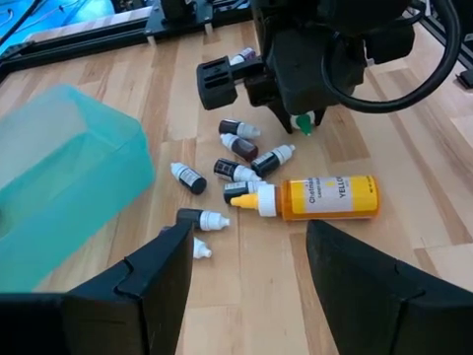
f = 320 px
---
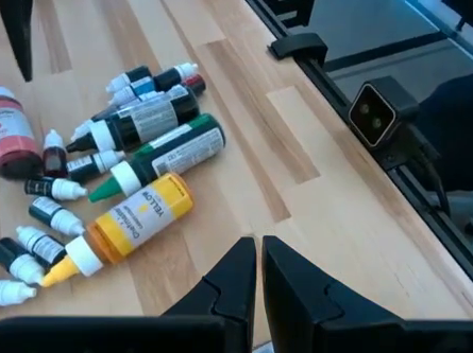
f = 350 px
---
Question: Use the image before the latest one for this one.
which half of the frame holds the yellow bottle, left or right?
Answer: right

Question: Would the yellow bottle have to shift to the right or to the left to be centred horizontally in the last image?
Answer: right

